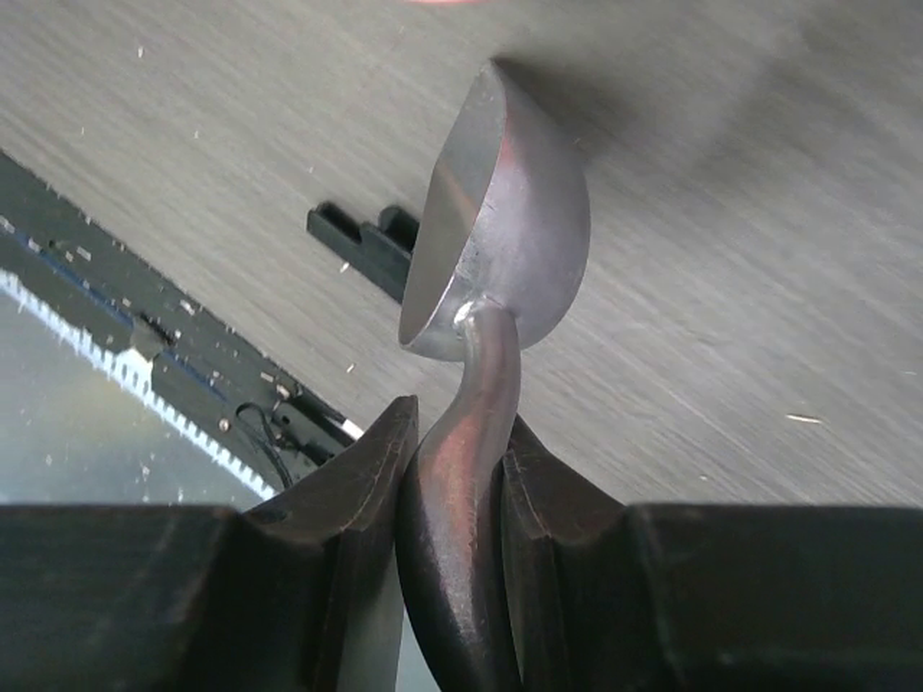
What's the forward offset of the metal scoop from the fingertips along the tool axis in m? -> 0.027m
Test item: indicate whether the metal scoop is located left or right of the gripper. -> right
